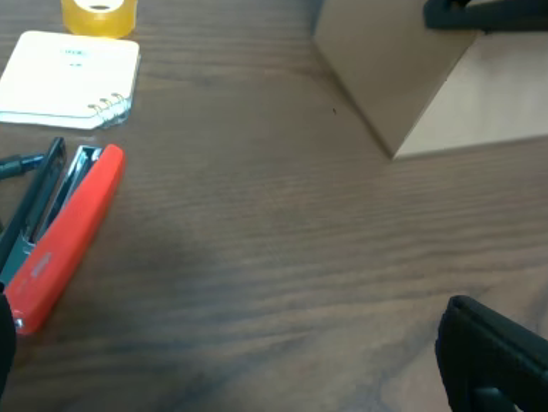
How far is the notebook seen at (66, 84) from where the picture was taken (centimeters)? 28.8 cm
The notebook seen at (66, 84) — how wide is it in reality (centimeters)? 8.0 cm
